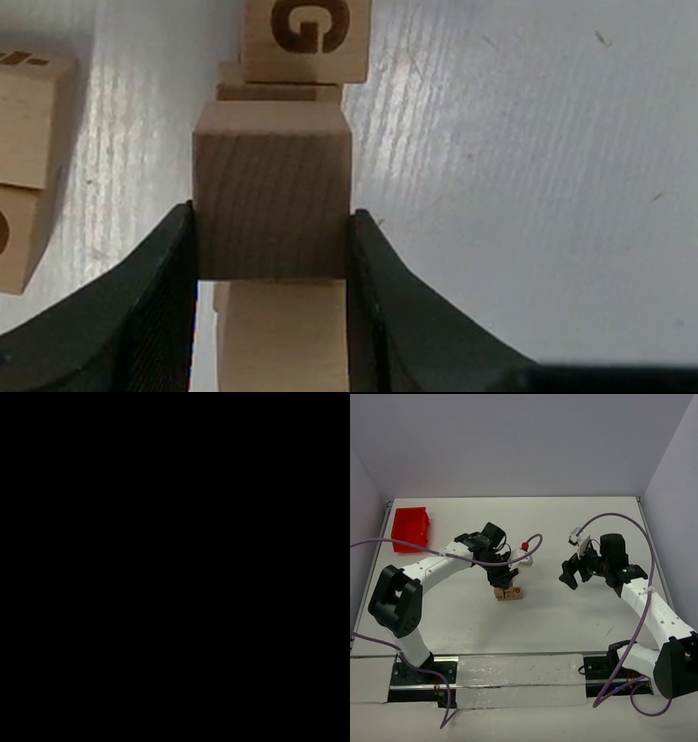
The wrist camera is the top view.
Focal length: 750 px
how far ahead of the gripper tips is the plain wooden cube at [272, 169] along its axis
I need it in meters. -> Approximately 0.007m.
